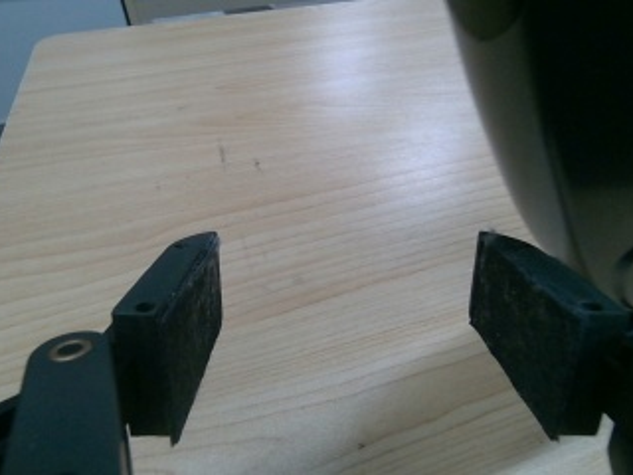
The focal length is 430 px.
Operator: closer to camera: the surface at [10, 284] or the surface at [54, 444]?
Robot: The surface at [54, 444]
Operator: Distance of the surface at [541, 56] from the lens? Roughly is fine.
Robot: ~7 centimeters
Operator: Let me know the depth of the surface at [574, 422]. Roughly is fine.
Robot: ~7 centimeters
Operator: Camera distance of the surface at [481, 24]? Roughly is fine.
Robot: ~8 centimeters
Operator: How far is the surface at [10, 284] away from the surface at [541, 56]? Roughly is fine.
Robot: ~24 centimeters
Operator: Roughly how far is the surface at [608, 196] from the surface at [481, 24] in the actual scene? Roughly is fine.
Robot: ~5 centimeters
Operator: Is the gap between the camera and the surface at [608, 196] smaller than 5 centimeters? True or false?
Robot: False
